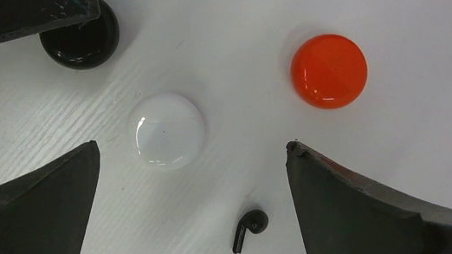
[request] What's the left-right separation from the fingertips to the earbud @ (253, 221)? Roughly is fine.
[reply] Just about 4cm to the right.
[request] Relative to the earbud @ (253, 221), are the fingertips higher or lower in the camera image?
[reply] In the camera image, the fingertips appear higher than the earbud @ (253, 221).
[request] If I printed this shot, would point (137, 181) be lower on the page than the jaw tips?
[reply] Yes.
